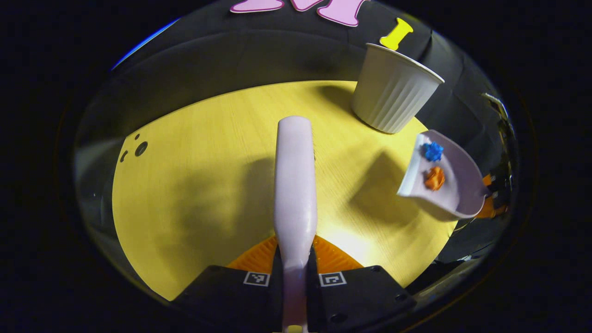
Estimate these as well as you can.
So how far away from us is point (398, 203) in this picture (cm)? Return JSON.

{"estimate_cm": 20.6}

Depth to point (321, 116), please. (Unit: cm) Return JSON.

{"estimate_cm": 29.3}

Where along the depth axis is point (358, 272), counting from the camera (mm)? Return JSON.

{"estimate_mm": 59}

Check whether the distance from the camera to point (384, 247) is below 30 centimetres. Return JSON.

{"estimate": true}

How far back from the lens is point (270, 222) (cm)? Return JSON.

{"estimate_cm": 17.8}

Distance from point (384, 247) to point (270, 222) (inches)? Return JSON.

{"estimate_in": 7.0}

